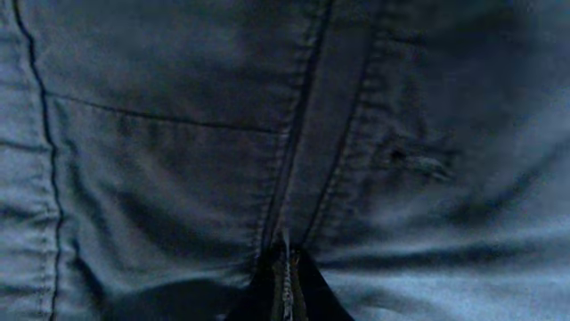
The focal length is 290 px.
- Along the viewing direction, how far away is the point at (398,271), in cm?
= 10.3
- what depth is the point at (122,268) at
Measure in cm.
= 9.7
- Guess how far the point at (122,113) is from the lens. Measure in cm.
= 8.1
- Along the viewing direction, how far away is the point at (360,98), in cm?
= 8.2
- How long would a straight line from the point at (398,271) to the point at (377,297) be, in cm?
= 1.4
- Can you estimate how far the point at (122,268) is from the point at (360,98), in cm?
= 9.5
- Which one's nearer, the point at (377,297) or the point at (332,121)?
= point at (332,121)
